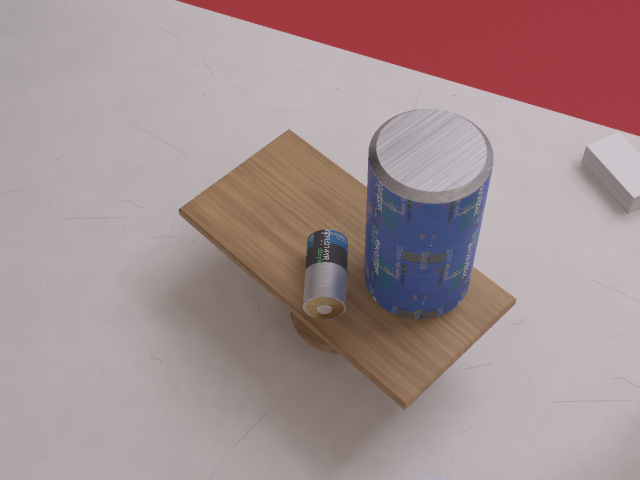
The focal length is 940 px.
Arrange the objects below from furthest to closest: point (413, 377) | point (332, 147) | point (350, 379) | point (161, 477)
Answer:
1. point (332, 147)
2. point (350, 379)
3. point (161, 477)
4. point (413, 377)

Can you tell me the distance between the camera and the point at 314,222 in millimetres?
620

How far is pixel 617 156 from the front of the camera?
0.718 metres

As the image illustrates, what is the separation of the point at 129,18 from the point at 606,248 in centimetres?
46.4

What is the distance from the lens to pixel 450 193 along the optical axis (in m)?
0.477

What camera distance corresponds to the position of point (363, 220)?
620 millimetres

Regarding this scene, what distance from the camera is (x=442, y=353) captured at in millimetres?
560

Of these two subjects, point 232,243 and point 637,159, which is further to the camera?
point 637,159

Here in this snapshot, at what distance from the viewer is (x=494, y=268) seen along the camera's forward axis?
2.241 feet

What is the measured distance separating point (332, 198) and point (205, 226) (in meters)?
0.087

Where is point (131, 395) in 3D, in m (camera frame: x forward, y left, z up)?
(0.627, 0.126, -0.104)

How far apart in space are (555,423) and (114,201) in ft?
1.194

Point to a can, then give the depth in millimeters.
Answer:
[424, 211], 484 millimeters

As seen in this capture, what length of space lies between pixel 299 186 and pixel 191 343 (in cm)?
13.2

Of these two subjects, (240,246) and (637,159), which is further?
(637,159)

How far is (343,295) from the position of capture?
0.562 meters

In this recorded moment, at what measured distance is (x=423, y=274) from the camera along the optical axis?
53.0cm

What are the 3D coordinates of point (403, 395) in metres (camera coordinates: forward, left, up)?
(0.544, -0.048, -0.090)
